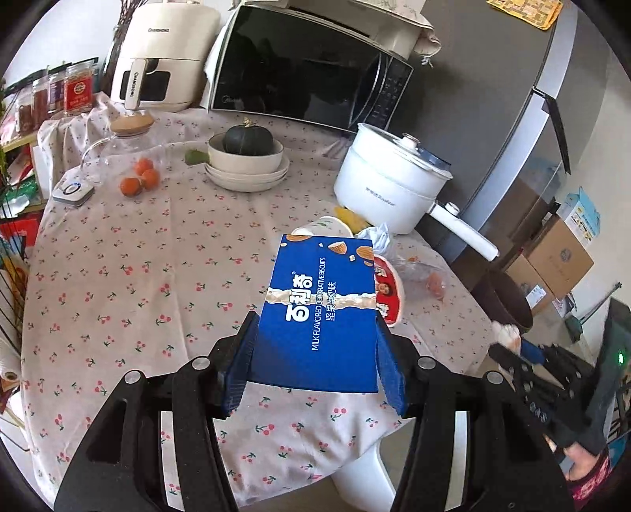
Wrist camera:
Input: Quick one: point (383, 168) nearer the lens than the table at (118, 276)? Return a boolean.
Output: False
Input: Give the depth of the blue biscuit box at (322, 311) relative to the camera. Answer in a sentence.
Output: The blue biscuit box at (322, 311) sits 111 mm from the camera.
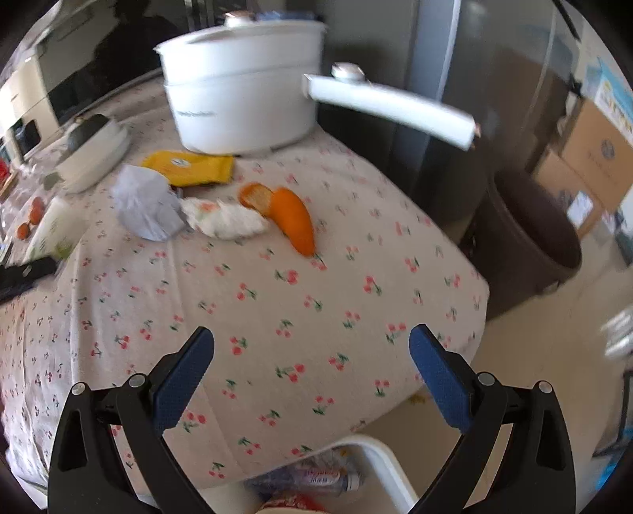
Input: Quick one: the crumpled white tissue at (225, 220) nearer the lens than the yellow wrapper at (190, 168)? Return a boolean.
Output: True
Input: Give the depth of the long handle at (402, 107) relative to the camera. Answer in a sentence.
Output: The long handle at (402, 107) sits 212 mm from the camera.
